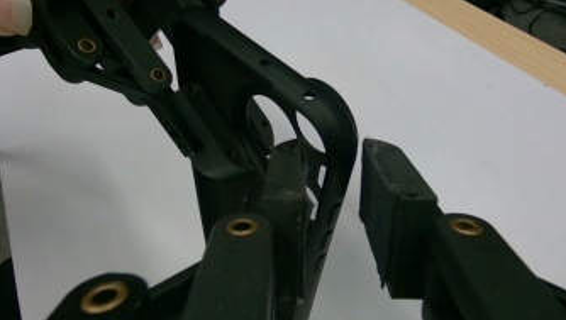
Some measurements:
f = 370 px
Along the viewing direction, how far away is the spot at x=490, y=207 in cm?
around 28.6 cm
Which of the spot at x=397, y=90 and the spot at x=521, y=39 is the camera farther from?
the spot at x=521, y=39
Say the depth of the spot at x=539, y=207. (Unit: cm)
around 28.3 cm
